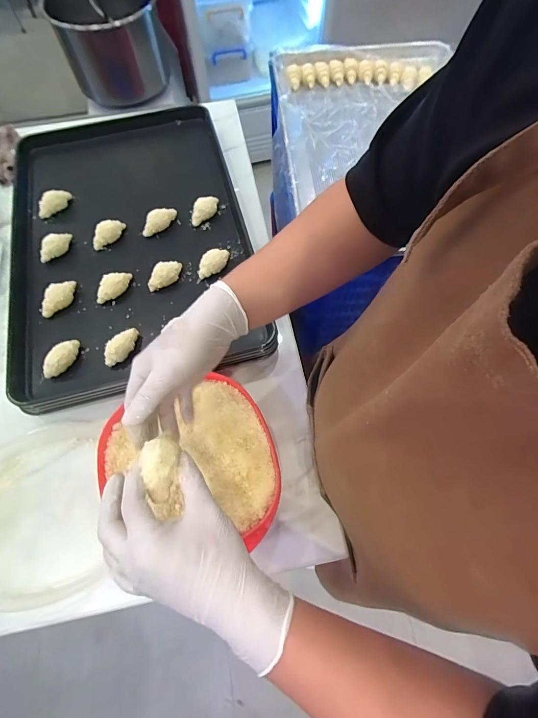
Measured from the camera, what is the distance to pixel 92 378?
537 millimetres

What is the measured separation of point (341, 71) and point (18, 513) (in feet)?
3.448

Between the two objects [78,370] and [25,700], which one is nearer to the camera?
[78,370]

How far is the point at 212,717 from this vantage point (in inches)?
42.51

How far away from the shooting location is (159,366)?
1.078 feet

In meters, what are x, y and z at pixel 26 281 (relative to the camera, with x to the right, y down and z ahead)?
(-0.412, -0.131, 0.600)

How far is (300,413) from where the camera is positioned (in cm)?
53.6

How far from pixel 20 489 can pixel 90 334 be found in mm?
245

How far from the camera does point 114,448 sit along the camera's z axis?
1.474ft

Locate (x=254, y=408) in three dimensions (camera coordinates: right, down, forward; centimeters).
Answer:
(-1.9, 6.4, 46.0)

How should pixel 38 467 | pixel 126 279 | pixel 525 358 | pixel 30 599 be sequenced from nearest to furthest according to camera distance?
1. pixel 525 358
2. pixel 30 599
3. pixel 38 467
4. pixel 126 279

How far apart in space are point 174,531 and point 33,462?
362 millimetres

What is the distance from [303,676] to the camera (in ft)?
0.808

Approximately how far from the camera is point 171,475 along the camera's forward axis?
0.310 metres

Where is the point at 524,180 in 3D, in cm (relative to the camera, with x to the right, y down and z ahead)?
(12.7, -8.8, 17.5)

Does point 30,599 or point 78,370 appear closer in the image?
point 30,599

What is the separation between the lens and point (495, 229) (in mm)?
189

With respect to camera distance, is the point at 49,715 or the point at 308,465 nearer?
the point at 308,465

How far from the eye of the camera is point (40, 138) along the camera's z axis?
76.4 centimetres

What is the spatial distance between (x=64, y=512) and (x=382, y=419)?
1.563ft

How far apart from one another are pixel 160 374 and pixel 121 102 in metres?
1.857

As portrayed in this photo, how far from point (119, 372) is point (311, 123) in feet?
2.068

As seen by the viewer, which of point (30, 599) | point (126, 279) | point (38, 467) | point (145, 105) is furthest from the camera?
point (145, 105)
